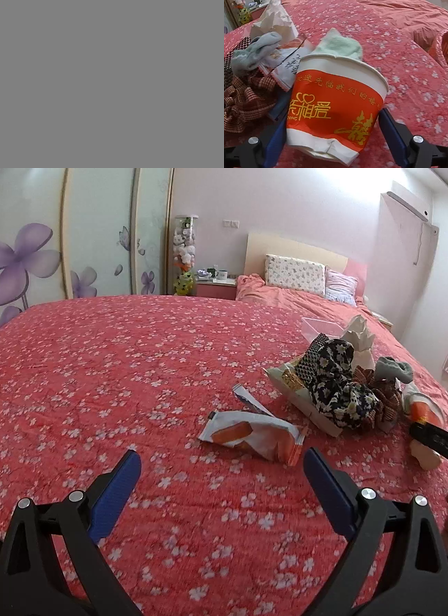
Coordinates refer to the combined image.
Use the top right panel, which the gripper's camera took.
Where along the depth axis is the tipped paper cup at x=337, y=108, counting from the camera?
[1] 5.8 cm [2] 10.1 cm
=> [2]
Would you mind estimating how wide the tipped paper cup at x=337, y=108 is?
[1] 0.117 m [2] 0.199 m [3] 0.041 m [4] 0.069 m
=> [4]
